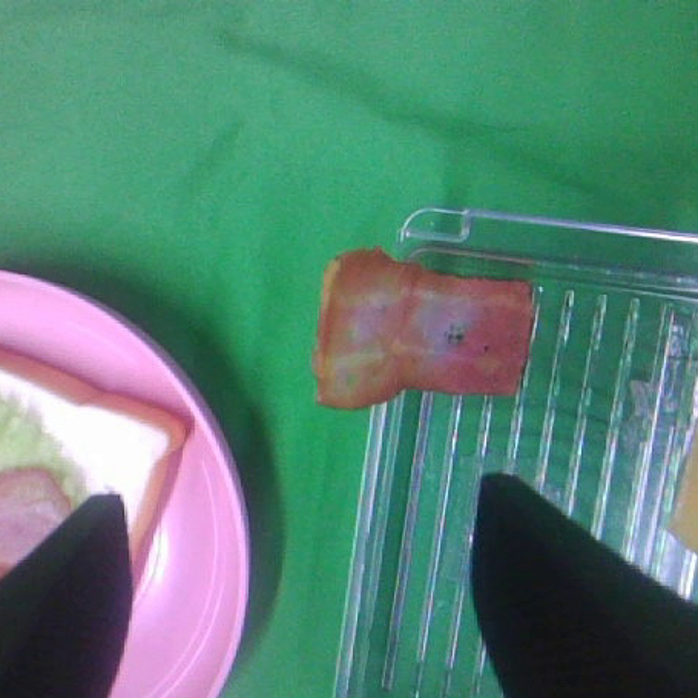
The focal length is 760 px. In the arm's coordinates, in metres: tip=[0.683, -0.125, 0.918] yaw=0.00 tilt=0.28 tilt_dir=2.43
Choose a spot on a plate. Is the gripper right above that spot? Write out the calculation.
Plate: pixel (189, 597)
Spot straight below the gripper: (349, 395)
Error right in the image ≈ -0.069 m
Error up in the image ≈ -0.105 m
Image right, in the arm's axes = (cos(yaw), sin(yaw)) = (cos(0.00), sin(0.00)) = (1.000, 0.000)
Image up, in the arm's axes = (-sin(yaw), cos(yaw)) = (0.000, 1.000)
Move = error right * image right + error up * image up = -0.069 * (1.000, 0.000) + (-0.105) * (0.000, 1.000) = (-0.069, -0.105) m
New position = tip + move = (0.683, -0.125) + (-0.069, -0.105) = (0.614, -0.230) m
Distance to move = sqrt((-0.069)^2 + (-0.105)^2) = 0.126 m
Lined up (within 0.02 m)? 0.126 >= 0.02, so no
